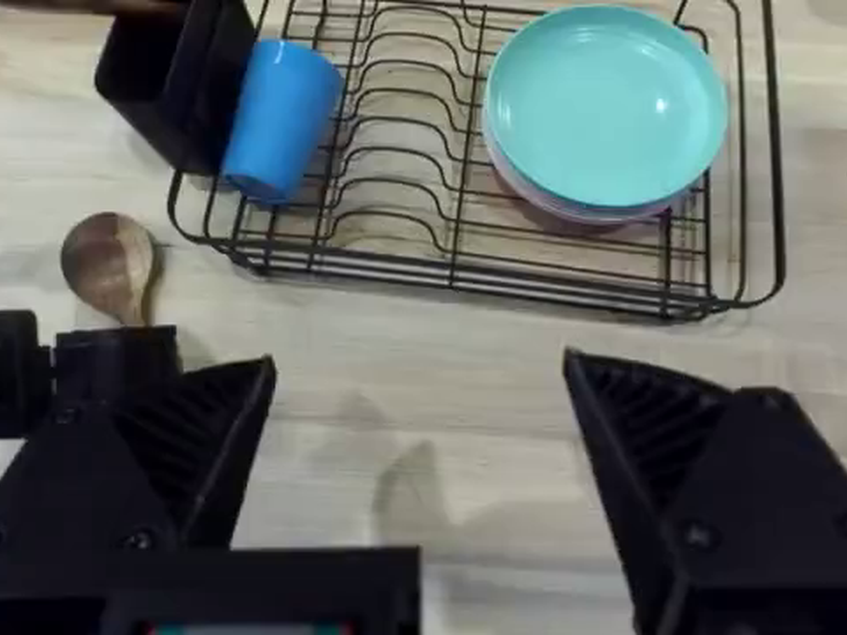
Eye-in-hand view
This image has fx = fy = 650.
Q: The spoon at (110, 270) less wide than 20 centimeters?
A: yes
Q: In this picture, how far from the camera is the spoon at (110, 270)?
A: about 50.6 centimeters
